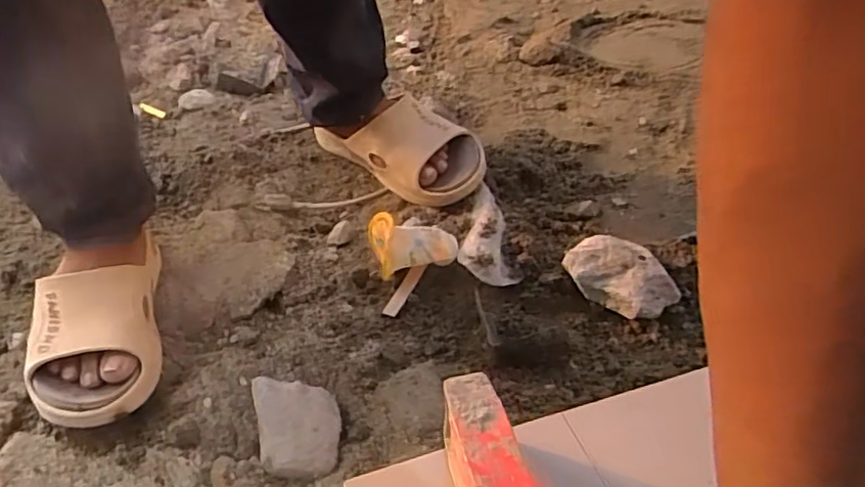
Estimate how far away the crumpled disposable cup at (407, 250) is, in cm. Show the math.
Opposite edges: (369, 245), (458, 246)
Actual size ≈ 9.3 cm
Apparent size = √((458 - 369)² + (246 - 245)²) = 89 px
Focal length ≈ 630 px
Distance = focal length · actual size / apparent size = 630 · 9.3 / 89 = 65.8 cm
